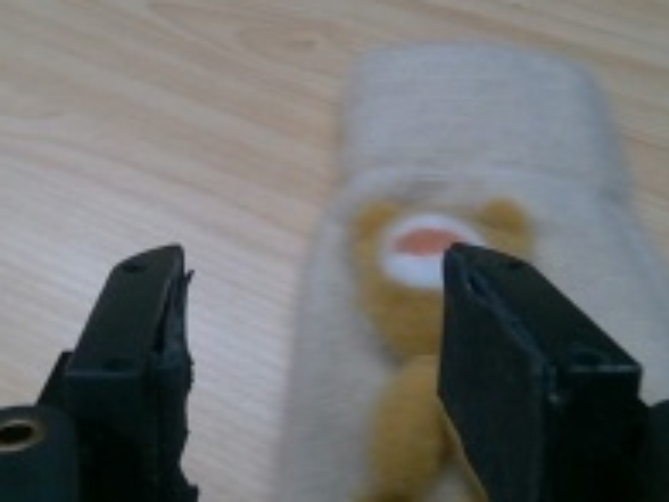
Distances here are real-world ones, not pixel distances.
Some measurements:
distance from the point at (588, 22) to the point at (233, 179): 5.4 inches
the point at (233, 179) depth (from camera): 8.7 inches
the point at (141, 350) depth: 2.9 inches
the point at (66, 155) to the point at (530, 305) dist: 7.1 inches
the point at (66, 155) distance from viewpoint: 8.9 inches
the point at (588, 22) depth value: 10.5 inches
